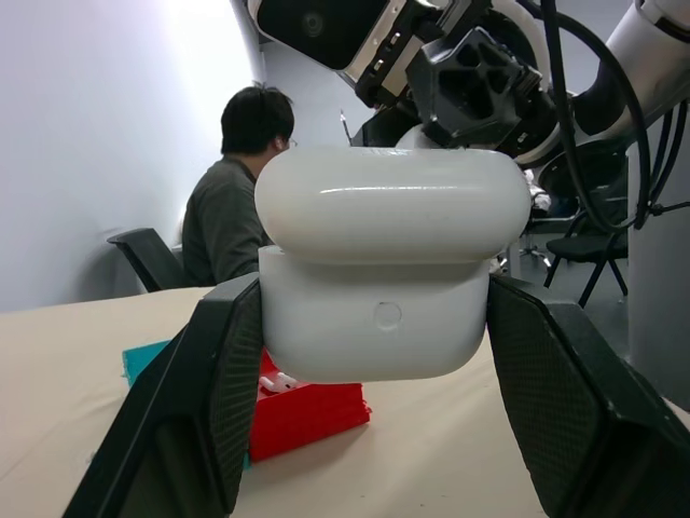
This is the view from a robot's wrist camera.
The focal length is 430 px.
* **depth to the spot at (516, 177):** 3.2 in.
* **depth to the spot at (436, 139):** 4.0 in.
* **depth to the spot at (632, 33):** 10.5 in.
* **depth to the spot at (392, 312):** 3.4 in.
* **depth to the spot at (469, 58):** 4.3 in.
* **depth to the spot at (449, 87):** 4.2 in.
